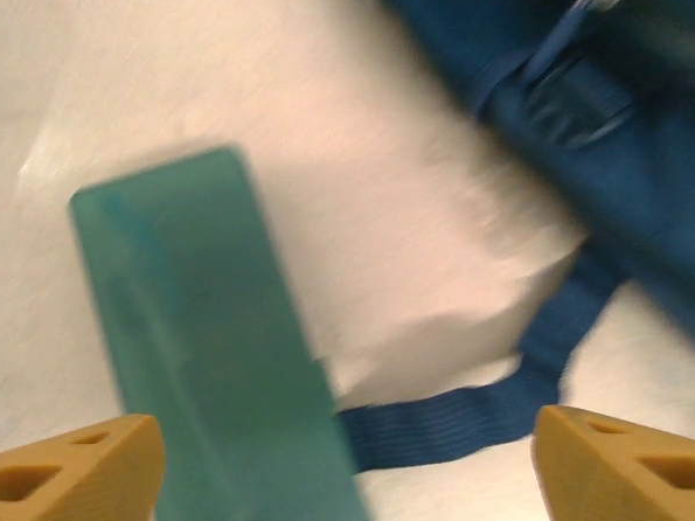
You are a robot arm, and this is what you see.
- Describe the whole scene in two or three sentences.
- A flat, dark green rectangular object lies on a pale, cream-coloured surface, with a navy strap running from beside it towards a dark blue fabric item with a buckle at the upper right. Two orange-yellow gripper fingers show at the lower left and lower right edges.
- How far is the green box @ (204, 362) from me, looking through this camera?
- 16.0 centimetres
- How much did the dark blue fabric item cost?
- I can't tell its price from the photo.
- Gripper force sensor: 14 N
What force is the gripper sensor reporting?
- 14 N
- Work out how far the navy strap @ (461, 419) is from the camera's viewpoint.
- 17.2 centimetres
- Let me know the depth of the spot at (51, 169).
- 19.5 centimetres
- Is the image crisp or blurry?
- Blurry
